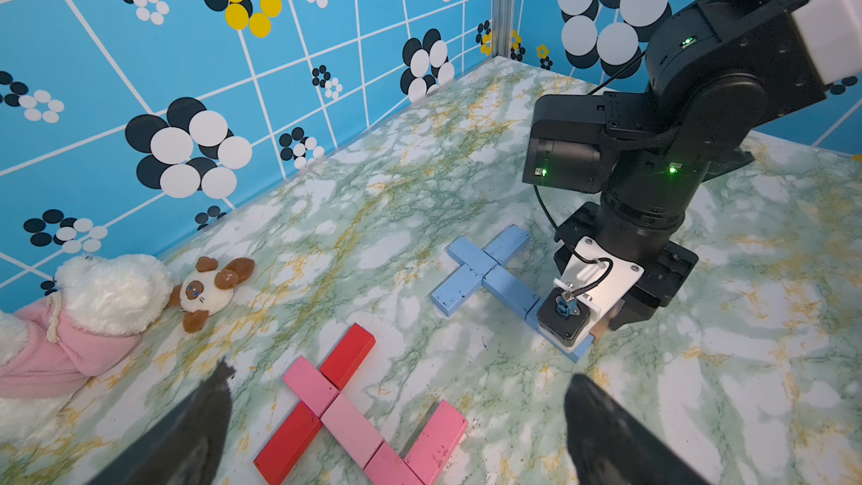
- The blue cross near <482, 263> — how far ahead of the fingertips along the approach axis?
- About 290 millimetres, forward only.
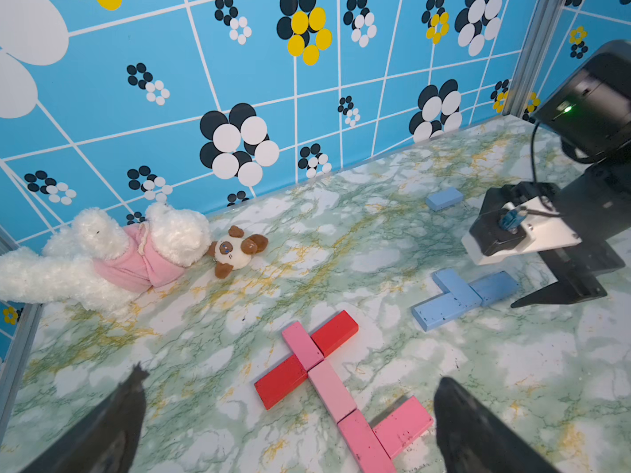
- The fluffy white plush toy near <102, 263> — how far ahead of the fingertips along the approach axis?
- About 278 millimetres, forward only.
